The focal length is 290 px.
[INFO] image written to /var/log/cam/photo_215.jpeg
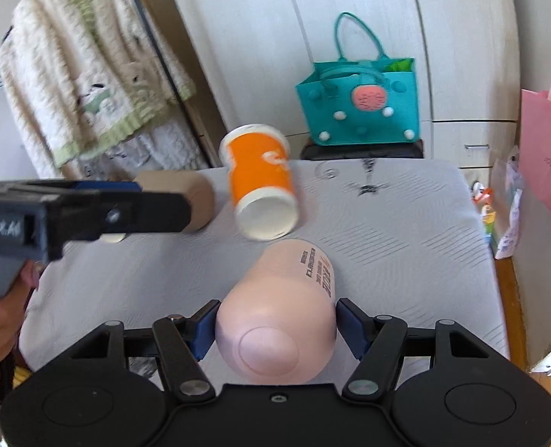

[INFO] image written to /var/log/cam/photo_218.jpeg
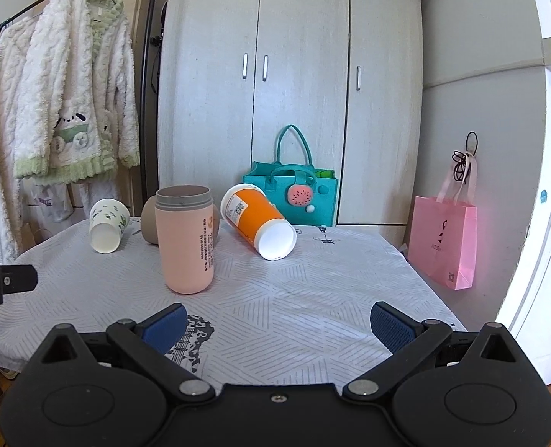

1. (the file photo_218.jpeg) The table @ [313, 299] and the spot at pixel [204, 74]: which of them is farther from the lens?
spot at pixel [204, 74]
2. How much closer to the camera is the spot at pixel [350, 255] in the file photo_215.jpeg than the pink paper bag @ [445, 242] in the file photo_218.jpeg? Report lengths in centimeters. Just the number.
55.7
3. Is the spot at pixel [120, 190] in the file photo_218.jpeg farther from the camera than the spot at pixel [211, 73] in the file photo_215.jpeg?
yes
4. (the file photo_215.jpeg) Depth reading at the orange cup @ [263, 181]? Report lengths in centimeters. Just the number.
27.9
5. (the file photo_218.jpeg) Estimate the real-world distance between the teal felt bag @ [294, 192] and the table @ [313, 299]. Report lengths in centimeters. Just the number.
57.9
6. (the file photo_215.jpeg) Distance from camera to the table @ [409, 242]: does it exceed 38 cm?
no
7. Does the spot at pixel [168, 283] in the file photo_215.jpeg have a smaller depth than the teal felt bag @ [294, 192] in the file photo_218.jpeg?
yes
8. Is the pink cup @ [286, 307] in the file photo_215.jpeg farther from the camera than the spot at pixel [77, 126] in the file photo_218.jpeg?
no
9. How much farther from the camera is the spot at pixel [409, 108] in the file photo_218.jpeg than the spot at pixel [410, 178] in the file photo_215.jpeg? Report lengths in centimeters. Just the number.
72.6
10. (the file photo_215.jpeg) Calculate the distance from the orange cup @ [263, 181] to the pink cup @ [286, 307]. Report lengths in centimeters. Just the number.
18.4
